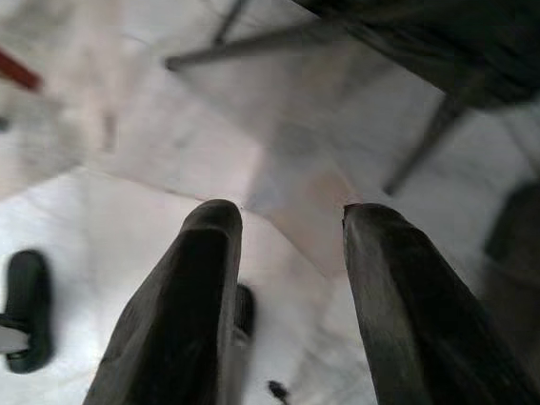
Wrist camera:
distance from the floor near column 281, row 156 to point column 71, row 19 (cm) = 43.5
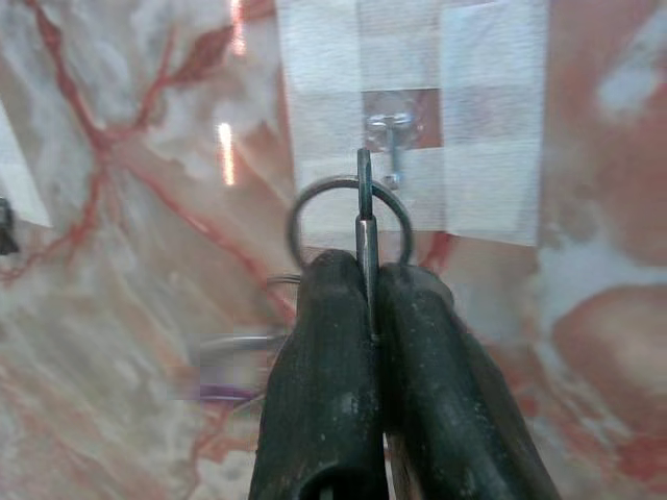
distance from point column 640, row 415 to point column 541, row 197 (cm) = 10.2
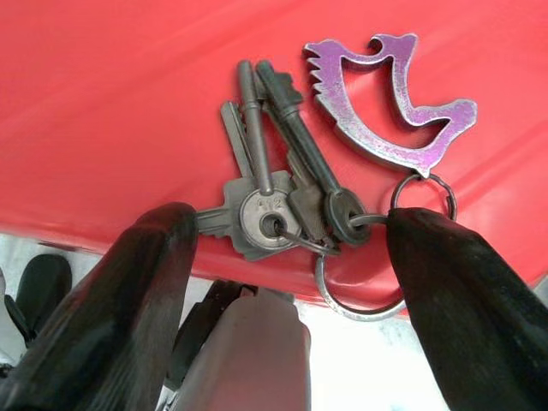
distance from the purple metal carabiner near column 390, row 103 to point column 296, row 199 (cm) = 4.9
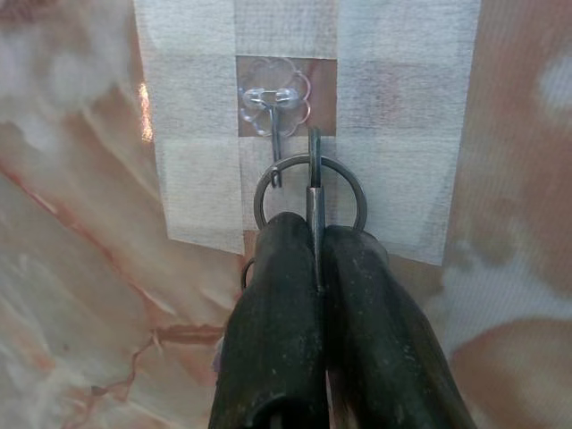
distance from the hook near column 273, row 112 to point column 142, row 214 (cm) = 7.2
